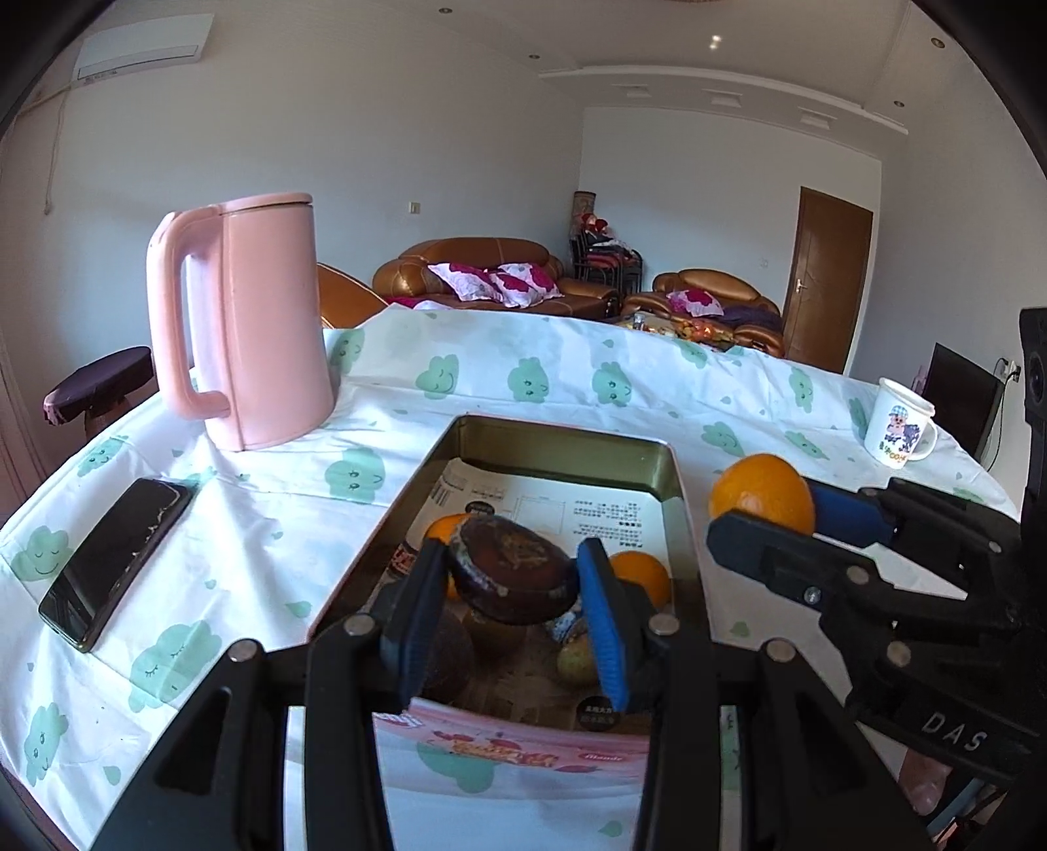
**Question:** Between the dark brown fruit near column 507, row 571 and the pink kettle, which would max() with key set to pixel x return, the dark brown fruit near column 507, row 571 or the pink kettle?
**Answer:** the dark brown fruit

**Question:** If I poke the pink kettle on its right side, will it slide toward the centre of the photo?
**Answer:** no

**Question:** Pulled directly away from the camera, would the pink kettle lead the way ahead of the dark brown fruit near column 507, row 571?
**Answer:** yes

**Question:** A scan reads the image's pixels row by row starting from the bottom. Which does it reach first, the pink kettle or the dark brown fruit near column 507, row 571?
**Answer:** the dark brown fruit

